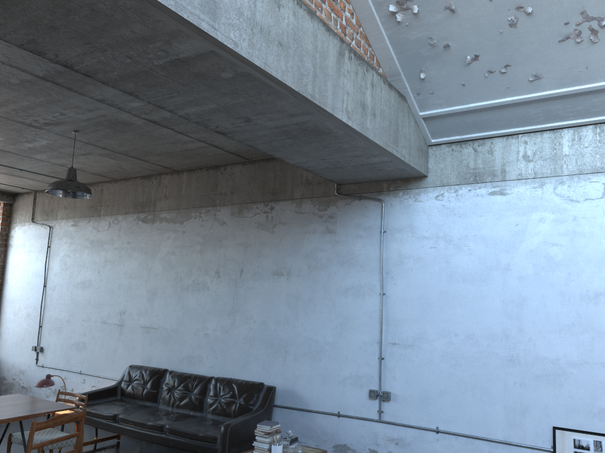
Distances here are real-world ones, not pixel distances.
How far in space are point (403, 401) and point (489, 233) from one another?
1971 mm

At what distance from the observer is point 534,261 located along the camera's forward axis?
16.5 feet

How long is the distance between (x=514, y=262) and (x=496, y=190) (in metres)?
0.75

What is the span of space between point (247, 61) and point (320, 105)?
2.70 ft

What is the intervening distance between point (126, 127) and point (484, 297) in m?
4.27

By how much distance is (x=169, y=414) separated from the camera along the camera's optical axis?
6.42 m

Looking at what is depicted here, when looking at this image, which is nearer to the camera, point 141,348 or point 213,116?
point 213,116

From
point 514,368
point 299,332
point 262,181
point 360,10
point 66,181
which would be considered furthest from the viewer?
point 262,181

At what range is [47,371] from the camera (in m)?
8.87

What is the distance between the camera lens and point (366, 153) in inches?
194

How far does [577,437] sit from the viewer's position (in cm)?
463

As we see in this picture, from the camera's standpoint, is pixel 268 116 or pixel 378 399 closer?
pixel 268 116

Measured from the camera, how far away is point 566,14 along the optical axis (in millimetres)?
4111

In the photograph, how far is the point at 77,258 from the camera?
8.86m

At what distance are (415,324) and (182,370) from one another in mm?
3446

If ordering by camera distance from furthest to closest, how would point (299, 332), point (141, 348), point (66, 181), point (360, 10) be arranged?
point (141, 348) → point (299, 332) → point (66, 181) → point (360, 10)

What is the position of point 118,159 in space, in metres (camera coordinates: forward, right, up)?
(7.33, -2.57, 0.94)

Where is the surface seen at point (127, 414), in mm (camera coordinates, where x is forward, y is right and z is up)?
(6374, -2124, -2289)

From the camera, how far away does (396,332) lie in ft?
18.6

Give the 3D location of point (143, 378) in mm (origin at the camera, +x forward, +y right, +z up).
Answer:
(7080, -2144, -2064)

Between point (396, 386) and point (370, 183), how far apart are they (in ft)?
7.44

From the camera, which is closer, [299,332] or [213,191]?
[299,332]

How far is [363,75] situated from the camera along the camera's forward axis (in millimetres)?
4428
